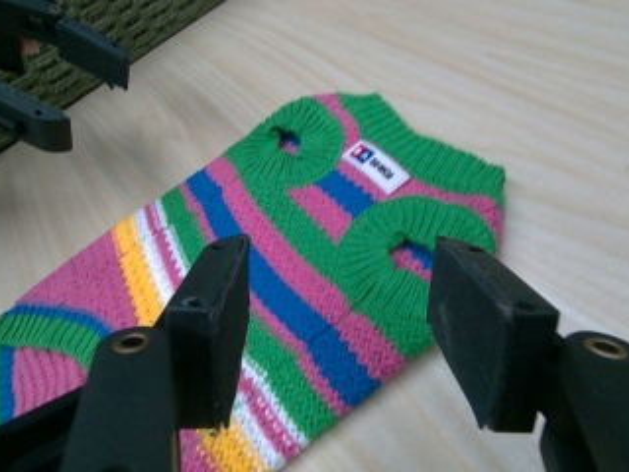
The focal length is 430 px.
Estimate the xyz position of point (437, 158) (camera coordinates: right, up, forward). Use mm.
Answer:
(58, 37, 205)

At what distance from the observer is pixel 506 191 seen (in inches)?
7.74

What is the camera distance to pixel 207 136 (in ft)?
0.92

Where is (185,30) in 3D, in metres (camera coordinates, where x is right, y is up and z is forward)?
(-0.115, 0.183, 0.375)

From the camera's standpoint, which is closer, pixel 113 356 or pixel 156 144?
pixel 113 356

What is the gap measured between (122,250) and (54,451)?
0.18 metres

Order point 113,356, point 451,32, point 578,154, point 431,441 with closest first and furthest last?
1. point 113,356
2. point 431,441
3. point 578,154
4. point 451,32

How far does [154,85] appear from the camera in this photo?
33.7 cm

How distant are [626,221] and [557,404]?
14.2cm

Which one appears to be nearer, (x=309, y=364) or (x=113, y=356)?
(x=113, y=356)

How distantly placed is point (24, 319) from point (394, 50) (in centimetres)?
27.1

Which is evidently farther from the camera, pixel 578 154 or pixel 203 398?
pixel 578 154

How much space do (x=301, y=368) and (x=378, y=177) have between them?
0.319 ft

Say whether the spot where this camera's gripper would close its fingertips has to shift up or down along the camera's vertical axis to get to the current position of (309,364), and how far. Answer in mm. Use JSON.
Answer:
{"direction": "down", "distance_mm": 44}

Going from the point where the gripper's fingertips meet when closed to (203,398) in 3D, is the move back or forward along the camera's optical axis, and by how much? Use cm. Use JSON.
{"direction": "back", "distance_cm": 4.0}

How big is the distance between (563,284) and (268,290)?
11.9 centimetres

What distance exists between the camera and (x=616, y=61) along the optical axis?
222 millimetres

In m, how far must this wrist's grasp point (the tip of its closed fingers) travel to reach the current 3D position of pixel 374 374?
0.07

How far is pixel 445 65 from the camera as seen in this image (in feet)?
0.84

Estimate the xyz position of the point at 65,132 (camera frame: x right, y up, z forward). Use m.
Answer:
(-0.116, 0.048, 0.193)

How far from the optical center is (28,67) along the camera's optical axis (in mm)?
325

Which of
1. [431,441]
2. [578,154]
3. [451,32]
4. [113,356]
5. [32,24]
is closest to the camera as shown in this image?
[113,356]

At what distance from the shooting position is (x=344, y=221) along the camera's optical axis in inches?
7.99

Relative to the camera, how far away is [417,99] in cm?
24.6

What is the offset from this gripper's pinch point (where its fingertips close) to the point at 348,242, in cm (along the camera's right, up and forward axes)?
(1.1, 0.3, 8.2)

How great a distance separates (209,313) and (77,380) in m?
0.17

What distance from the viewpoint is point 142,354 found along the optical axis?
0.211ft
